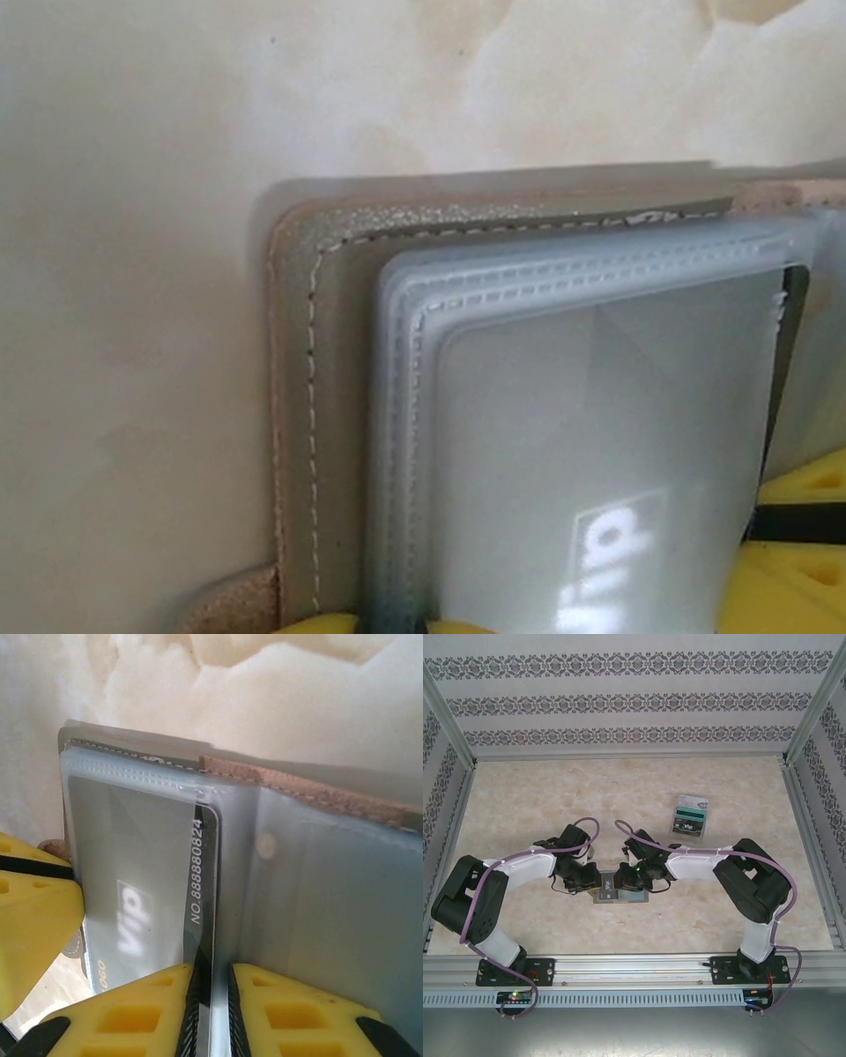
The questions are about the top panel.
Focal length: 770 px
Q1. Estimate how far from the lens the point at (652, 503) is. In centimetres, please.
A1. ~10.0cm

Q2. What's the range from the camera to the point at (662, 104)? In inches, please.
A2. ~3.6in

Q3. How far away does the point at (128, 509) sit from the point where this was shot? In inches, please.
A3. ~3.0in

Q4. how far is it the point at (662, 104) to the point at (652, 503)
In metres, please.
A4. ~0.050m

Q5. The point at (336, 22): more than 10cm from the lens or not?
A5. Nope

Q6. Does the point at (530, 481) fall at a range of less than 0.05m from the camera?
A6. Nope

